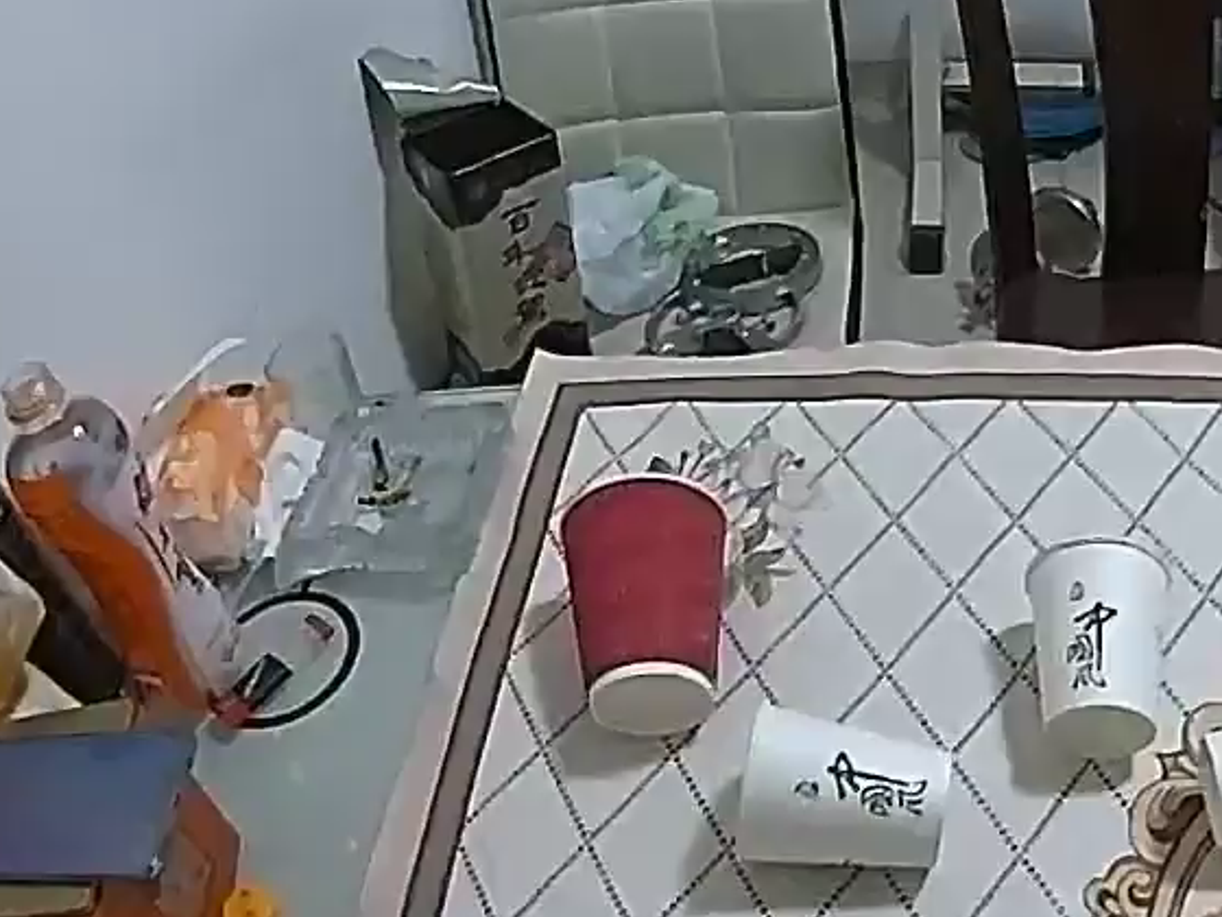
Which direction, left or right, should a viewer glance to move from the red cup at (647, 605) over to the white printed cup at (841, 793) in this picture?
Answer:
Right.
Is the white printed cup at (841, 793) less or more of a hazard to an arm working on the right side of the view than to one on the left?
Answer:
More.
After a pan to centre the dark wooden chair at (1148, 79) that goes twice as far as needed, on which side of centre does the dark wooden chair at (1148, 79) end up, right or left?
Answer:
Left.
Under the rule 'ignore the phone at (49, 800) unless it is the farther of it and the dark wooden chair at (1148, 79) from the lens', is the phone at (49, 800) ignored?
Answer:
Yes.
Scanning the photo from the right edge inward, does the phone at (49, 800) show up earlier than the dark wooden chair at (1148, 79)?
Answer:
No.
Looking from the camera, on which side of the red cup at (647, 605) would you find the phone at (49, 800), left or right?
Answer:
Left.
